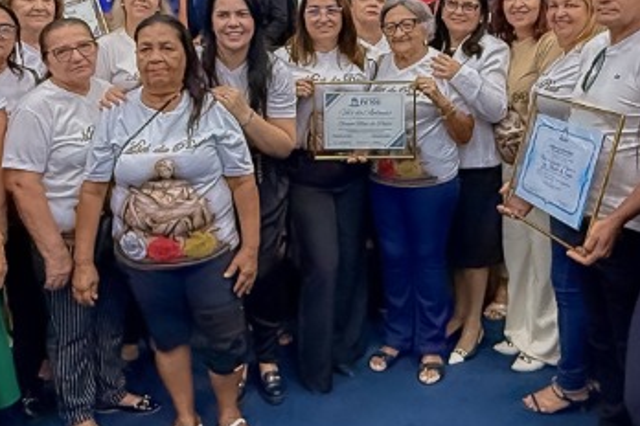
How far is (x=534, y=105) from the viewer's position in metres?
2.45

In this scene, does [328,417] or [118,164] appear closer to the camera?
[118,164]

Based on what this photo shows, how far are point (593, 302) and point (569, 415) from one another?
654mm

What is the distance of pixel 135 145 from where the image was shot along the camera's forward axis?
8.05 ft

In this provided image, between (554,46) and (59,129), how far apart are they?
175 centimetres

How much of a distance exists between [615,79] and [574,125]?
6.6 inches

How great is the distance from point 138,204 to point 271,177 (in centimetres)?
67

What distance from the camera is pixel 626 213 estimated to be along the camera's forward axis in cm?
207

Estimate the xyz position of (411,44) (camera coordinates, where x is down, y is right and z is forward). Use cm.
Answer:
(-61, 33, 284)

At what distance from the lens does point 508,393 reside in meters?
3.09

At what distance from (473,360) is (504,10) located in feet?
4.66

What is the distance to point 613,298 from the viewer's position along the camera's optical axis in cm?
230

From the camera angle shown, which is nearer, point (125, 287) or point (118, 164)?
point (118, 164)

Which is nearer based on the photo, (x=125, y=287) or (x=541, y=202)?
(x=541, y=202)

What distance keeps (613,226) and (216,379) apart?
1425 millimetres

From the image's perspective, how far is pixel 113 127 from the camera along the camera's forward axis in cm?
247

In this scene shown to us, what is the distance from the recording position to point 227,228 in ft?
8.53

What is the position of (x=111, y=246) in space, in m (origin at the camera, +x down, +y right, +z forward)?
(0.11, -0.72, 2.85)

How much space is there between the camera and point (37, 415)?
3108mm

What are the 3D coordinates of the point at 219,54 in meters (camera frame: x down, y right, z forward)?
(-0.56, -0.35, 2.80)

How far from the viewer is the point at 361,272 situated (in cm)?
326
